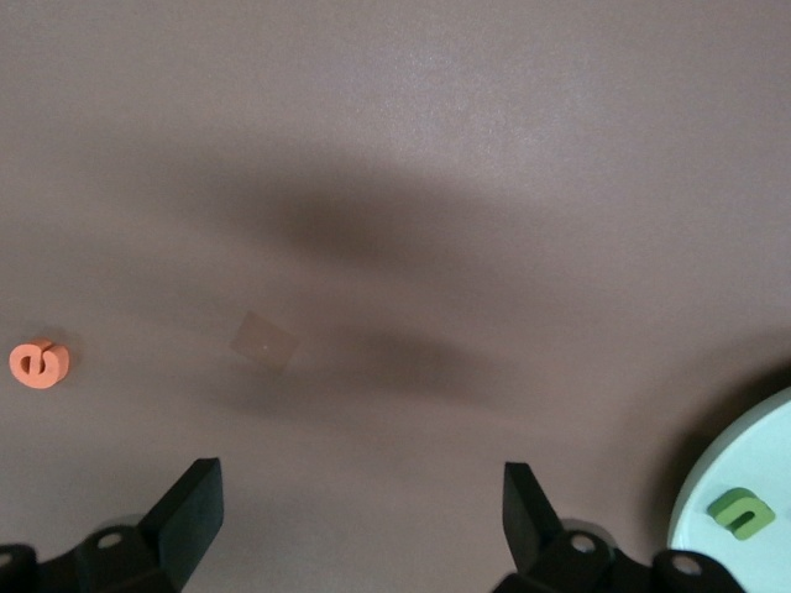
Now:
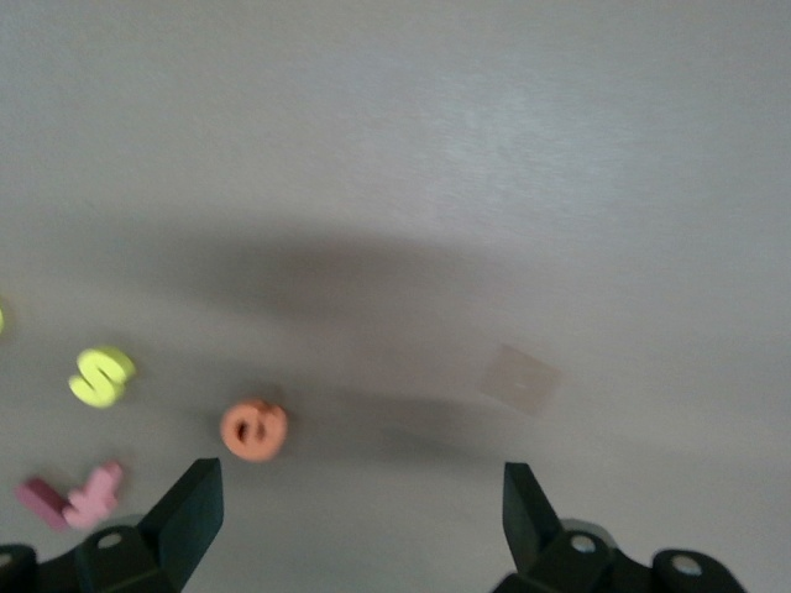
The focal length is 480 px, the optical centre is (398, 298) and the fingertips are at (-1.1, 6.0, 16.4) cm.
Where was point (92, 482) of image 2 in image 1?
out of view
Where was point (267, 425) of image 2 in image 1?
[47, 361]
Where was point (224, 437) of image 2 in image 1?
[11, 368]
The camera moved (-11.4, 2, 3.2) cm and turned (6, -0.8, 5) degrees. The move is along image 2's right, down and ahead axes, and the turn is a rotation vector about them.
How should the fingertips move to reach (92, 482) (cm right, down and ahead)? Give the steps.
Same point in image 1: out of view, so can't triangulate
Depth ≈ 21.6 cm
Right of the camera ≈ -14.0 cm
Down from the camera ≈ 8.4 cm
Offset = (right, down, depth) − fingertips = (-14.0, 8.4, 21.6) − (-1.1, 6.0, 16.4) = (-12.9, 2.4, 5.2) cm
Between the fingers? no
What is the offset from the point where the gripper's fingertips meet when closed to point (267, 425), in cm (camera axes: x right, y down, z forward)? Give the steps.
Same point in image 1: (47, 361)
Lens distortion: small
Corrected for the turn = (47, 361) rotated by (-6, 0.8, -5) degrees = (58, 443)
Parallax in x = 58 − 267 = -209 px
Pixels from centre = 58 − 398 = -340 px
Depth = (focal length × move right − pixels from centre × move ahead) ÷ parallax = (480 × (-11.4) − (-340) × 3.2) ÷ (-209) = (-5472 − (-1088)) ÷ (-209) = -4384 ÷ (-209) = 21.0 cm
Right of the camera = (x − centre x) × depth ÷ focal length = (267 − 398) × 21.0 ÷ 480 = -5.7 cm
Down from the camera = (y − centre y) × depth ÷ focal length = (425 − 298) × 21.0 ÷ 480 = 5.6 cm
Offset = (right, down, depth) − fingertips = (-5.7, 5.6, 21.0) − (-1.1, 6.0, 16.4) = (-4.6, -0.4, 4.6) cm
Between the fingers? no
